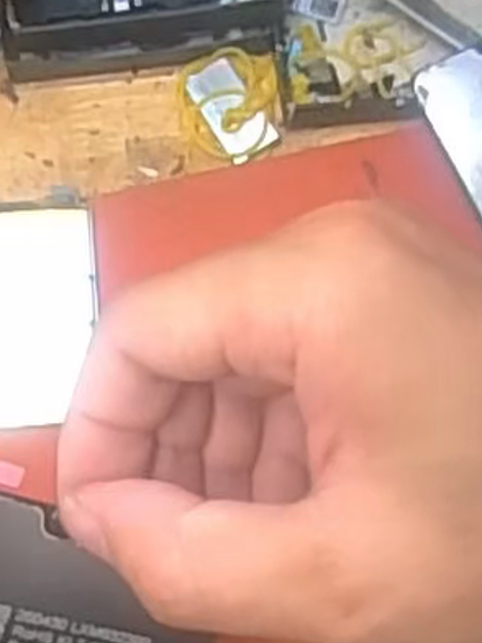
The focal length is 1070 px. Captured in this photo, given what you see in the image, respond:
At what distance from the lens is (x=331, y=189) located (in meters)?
0.385

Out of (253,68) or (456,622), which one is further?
(253,68)

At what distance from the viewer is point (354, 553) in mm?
177

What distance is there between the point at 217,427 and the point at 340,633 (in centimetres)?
6.6

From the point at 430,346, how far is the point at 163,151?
0.775ft

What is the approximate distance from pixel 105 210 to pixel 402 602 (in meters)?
0.227

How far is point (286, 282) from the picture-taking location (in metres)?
0.178

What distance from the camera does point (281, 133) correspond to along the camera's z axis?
0.397 meters

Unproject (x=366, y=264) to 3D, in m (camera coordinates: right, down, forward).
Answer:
(0.020, -0.009, 0.175)

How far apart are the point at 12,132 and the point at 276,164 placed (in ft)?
0.319

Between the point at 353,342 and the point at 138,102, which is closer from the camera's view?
the point at 353,342

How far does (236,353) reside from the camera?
0.186m

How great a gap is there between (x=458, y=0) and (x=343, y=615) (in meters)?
0.300

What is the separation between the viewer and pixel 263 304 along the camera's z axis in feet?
0.590

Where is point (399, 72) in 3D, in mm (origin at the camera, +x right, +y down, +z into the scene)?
(58, -91, 402)

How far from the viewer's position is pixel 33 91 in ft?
1.293

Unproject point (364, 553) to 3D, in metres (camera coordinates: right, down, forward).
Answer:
(0.020, 0.038, 0.176)

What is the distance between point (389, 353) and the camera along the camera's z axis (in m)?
0.173

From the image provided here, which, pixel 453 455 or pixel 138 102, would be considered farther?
pixel 138 102

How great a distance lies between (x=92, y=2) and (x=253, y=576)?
0.834 feet

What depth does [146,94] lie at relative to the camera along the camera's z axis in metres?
0.397
